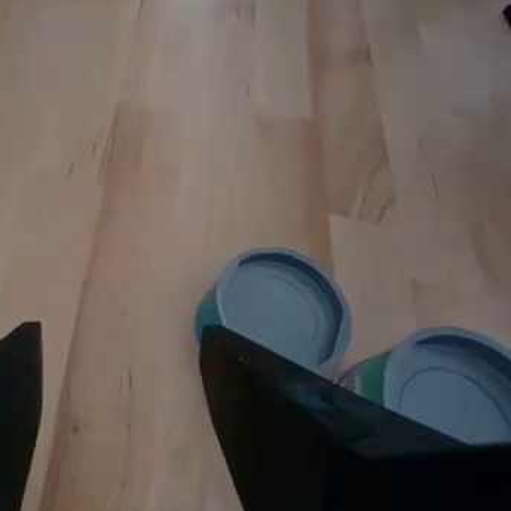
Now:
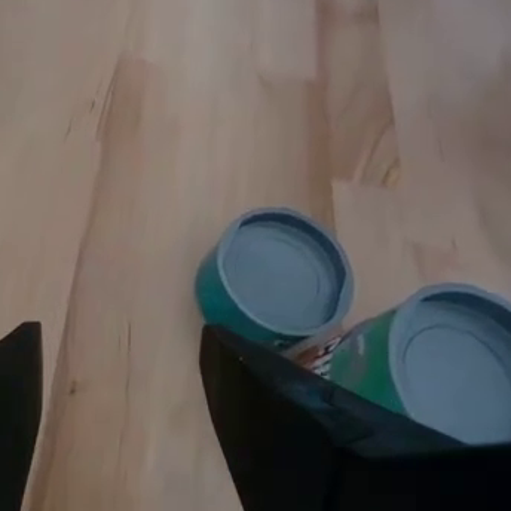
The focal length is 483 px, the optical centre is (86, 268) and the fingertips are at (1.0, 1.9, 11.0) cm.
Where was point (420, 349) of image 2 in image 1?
[415, 391]
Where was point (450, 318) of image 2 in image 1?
[446, 361]
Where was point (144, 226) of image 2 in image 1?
[145, 266]
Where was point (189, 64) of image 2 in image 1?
[187, 107]
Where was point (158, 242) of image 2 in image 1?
[158, 282]
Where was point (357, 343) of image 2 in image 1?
[354, 384]
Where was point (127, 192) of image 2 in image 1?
[127, 233]
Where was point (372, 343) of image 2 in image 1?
[368, 385]
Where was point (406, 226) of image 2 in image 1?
[403, 262]
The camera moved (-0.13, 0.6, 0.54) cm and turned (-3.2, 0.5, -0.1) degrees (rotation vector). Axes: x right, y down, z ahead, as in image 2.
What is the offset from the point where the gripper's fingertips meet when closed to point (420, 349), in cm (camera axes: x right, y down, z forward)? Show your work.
Same point in image 1: (415, 391)
Lens distortion: small
Without the rotation = (415, 391) rotated by (3.2, -0.5, 0.1) degrees = (405, 363)
Parallax in x = 405 - 420 = -15 px
Pixels from centre = 405 - 86 = 319 px
Depth = (focal length * move right - pixels from centre * move ahead) / parallax = (483 * (-0.13) - 319 * 0.54) / (-15) = (-62.79 - 172.26) / (-15) = -235.05 / (-15) = 15.7 cm
Right of the camera: about 11.0 cm
Down from the camera: about 2.7 cm
Offset = (right, down, depth) - fingertips = (11.0, 2.7, 15.7) - (1.0, 1.9, 11.0) = (10.0, 0.8, 4.7) cm
If I closed now, would that point be between the fingertips? no
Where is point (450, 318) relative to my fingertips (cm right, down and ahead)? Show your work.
Same point in image 1: (446, 361)
Lens distortion: small
Without the rotation = (446, 361) rotated by (3.2, -0.5, 0.1) degrees = (436, 333)
Parallax in y = 333 - 318 = 15 px
Pixels from centre = 333 - 268 = 65 px
Depth = (focal length * move down - pixels from centre * move ahead) / parallax = (483 * 0.6 - 65 * 0.54) / 15 = (289.8 - 35.1) / 15 = 254.7 / 15 = 17.0 cm
Right of the camera: about 13.0 cm
Down from the camera: about 1.8 cm
Offset = (right, down, depth) - fingertips = (13.0, 1.8, 17.0) - (1.0, 1.9, 11.0) = (12.0, -0.1, 6.0) cm
If I closed now, would that point be between the fingertips? no
